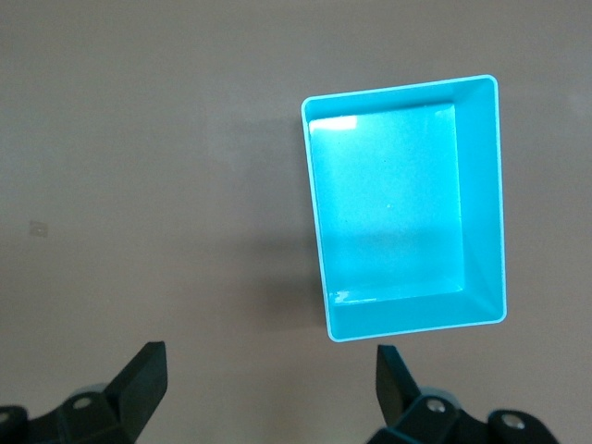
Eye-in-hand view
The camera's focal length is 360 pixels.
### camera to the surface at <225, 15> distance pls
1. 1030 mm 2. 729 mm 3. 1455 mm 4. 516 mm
4. 516 mm

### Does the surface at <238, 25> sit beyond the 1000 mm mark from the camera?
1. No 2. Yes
1. No

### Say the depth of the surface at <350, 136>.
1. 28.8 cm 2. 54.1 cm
2. 54.1 cm

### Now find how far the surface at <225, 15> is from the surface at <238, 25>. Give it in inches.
0.9 in

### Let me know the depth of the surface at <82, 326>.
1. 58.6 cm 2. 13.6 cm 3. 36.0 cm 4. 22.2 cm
1. 58.6 cm

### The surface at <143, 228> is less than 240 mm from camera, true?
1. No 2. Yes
1. No

